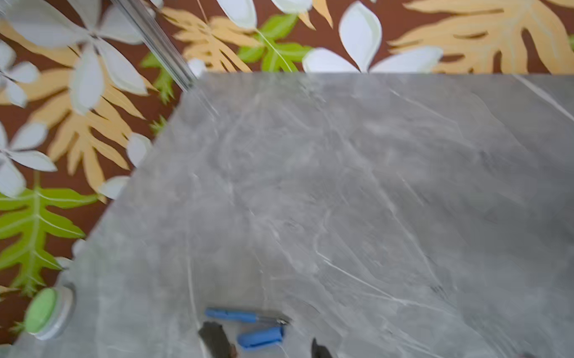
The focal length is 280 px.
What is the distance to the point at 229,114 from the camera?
58.0cm

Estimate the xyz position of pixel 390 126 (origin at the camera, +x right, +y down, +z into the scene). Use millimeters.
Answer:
(143, -67, 413)

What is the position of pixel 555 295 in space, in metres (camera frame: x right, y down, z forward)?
(0.230, 0.095, 0.254)

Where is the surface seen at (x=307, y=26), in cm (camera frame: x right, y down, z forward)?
(3.1, -22.7, 47.8)

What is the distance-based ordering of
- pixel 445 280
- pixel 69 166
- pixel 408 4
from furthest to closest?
pixel 69 166 > pixel 408 4 > pixel 445 280

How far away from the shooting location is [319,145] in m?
0.445

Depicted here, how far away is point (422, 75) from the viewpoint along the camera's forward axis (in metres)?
0.438

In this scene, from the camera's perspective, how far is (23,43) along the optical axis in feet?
1.603

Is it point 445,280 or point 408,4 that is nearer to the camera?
point 445,280

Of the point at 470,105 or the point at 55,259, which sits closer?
the point at 470,105

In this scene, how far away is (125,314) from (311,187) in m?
0.347

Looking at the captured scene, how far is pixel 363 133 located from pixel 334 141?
4.1cm

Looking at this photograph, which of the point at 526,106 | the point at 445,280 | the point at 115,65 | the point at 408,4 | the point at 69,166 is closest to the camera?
the point at 445,280

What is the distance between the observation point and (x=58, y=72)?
0.536 metres

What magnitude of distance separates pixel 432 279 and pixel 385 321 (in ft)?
0.204

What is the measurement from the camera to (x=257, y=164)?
476 millimetres

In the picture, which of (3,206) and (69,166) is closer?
(3,206)

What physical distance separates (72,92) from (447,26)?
2.156 feet

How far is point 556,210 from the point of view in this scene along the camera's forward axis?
288mm

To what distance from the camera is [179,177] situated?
54.3 centimetres

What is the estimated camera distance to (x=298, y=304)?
33.0 cm

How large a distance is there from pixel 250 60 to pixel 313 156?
28.5 cm

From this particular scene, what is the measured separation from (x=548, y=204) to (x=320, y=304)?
0.243m
